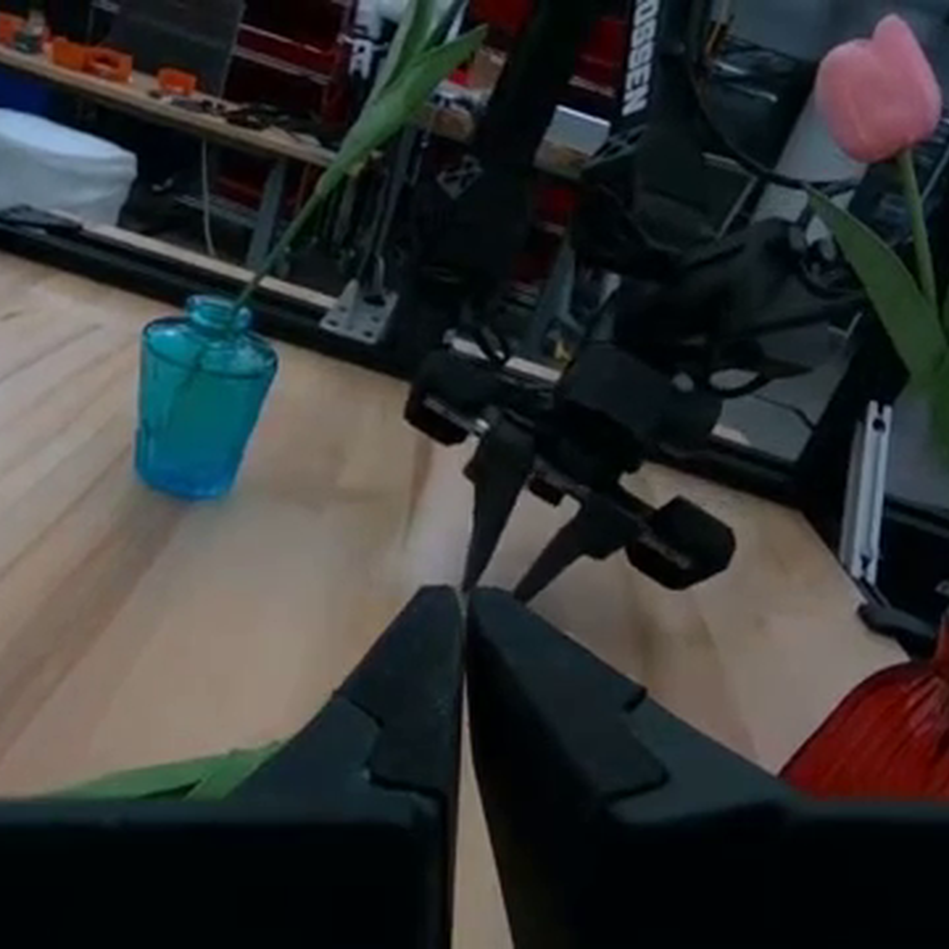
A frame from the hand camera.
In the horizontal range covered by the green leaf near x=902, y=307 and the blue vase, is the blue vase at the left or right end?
left
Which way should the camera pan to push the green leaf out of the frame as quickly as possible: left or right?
left
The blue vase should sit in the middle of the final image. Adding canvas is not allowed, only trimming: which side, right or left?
right
